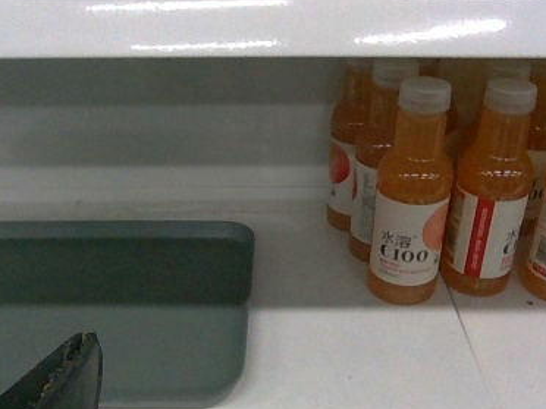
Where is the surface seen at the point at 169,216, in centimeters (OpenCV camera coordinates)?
(-11.6, 1.3, 66.6)

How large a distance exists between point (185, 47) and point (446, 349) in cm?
33.5

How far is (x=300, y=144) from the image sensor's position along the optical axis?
0.660 meters

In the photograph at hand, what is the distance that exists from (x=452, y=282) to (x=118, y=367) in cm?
30.2

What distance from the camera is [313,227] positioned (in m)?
0.639

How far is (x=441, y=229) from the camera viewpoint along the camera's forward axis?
19.90 inches

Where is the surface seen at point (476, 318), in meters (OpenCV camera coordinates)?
(0.177, 0.099, 0.508)

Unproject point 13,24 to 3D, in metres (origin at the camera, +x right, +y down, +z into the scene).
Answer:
(-0.110, -0.077, 0.253)

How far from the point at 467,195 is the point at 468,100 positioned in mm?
87

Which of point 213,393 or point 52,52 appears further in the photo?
point 213,393

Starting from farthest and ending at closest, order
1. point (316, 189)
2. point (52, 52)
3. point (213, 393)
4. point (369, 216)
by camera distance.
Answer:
point (316, 189)
point (369, 216)
point (213, 393)
point (52, 52)

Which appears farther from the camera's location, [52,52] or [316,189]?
[316,189]

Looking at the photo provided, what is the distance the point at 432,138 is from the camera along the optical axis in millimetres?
475

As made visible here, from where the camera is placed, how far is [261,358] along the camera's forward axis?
46.3 cm

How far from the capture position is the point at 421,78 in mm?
472

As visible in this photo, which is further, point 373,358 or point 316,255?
point 316,255

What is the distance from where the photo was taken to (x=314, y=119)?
2.120ft

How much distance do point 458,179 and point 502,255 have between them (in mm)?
81

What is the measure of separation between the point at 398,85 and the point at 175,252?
27.0 centimetres

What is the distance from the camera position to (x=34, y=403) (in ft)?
0.259

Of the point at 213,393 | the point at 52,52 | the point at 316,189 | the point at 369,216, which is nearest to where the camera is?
the point at 52,52

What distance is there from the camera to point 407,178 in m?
0.478

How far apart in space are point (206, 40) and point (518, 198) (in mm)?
335
